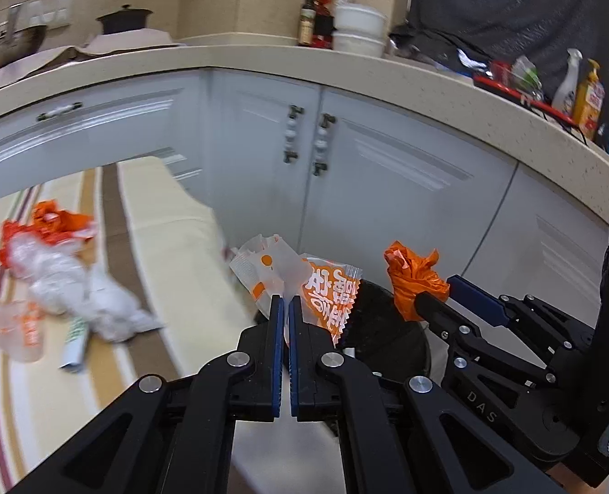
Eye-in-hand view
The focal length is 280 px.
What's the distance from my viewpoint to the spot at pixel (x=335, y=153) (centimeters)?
~48.4cm
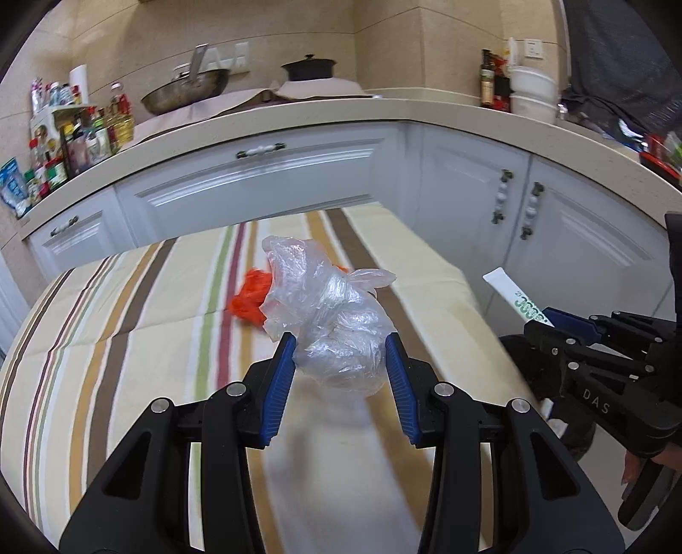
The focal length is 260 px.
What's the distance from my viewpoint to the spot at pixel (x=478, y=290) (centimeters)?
~61.4cm
